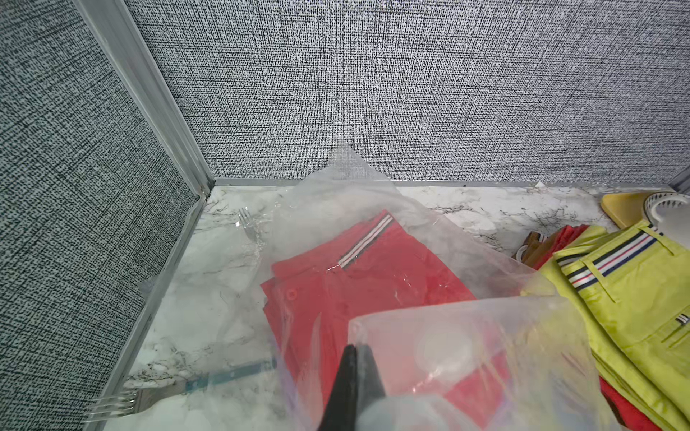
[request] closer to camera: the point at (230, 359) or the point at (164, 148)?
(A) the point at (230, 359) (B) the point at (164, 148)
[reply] A
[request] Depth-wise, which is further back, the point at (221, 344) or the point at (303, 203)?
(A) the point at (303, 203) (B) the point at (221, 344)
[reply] A
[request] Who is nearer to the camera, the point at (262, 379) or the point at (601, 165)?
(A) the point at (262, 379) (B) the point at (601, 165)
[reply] A
